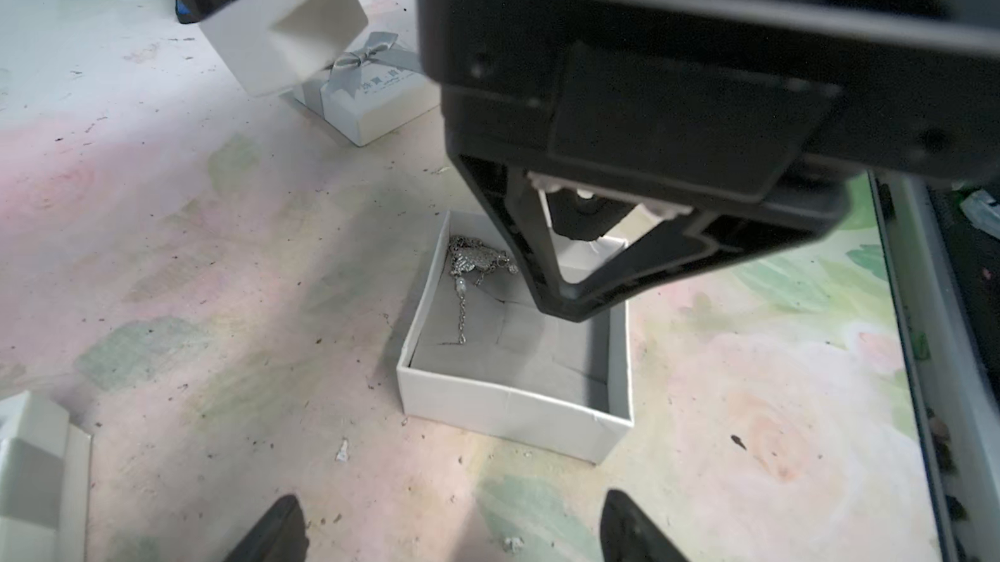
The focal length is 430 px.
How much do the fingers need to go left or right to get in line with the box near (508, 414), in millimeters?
Right: 18 millimeters
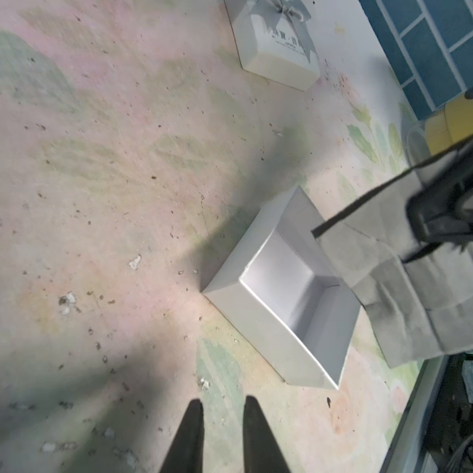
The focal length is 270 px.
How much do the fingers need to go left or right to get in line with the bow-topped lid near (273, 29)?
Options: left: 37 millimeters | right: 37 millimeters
right: 37 millimeters
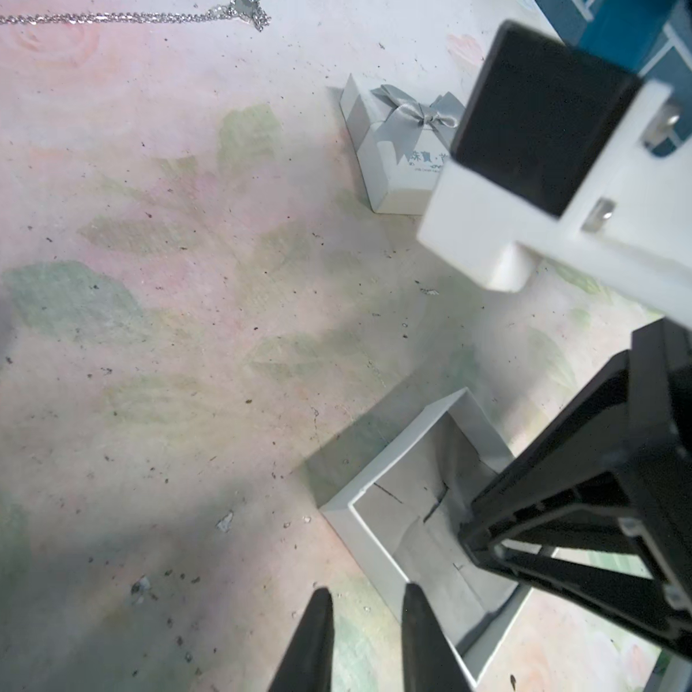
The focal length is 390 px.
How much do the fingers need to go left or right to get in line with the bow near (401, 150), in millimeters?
Right: 19 millimeters
